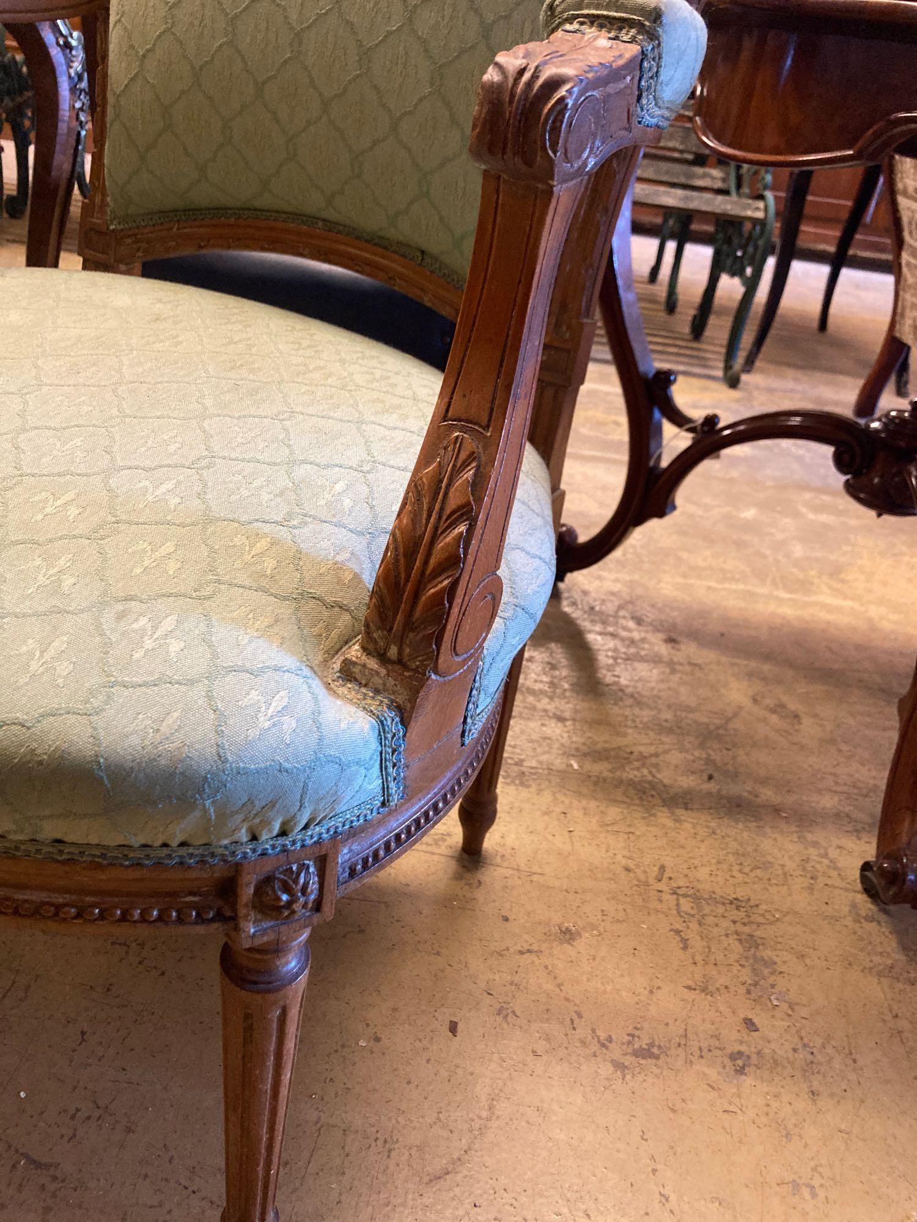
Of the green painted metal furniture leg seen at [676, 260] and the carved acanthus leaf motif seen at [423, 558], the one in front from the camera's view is the carved acanthus leaf motif.
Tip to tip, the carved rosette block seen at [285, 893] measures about 57 millimetres.
